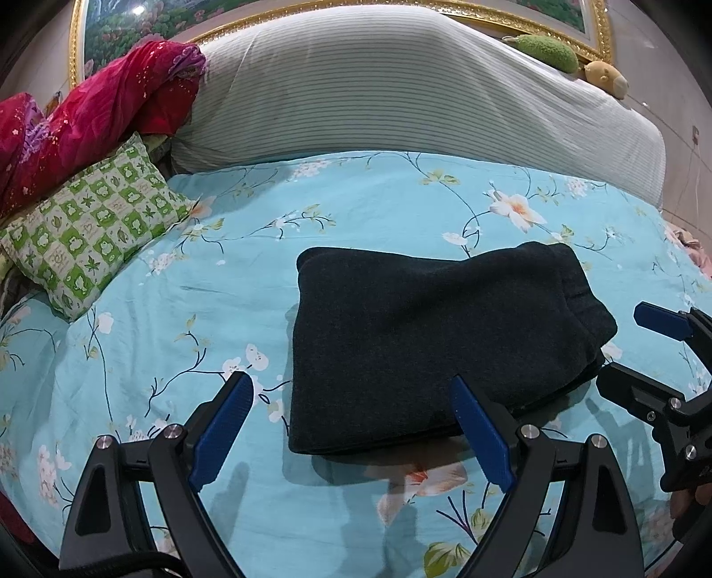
Input: Locate a large striped grey bolster and estimate the distance from the camera (centimeters).
Output: (400,85), 39.7 cm
Input: I'd like the distance from the camera to the turquoise floral bedsheet seen at (248,275).
Output: approximately 30.4 cm
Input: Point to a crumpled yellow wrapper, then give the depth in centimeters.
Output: This image doesn't seem to have a crumpled yellow wrapper in it.
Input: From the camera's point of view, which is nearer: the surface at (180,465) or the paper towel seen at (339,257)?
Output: I don't see the paper towel anywhere in the frame.
Input: Please estimate how far the surface at (116,282) lies from the surface at (382,299).
Output: approximately 37.9 cm
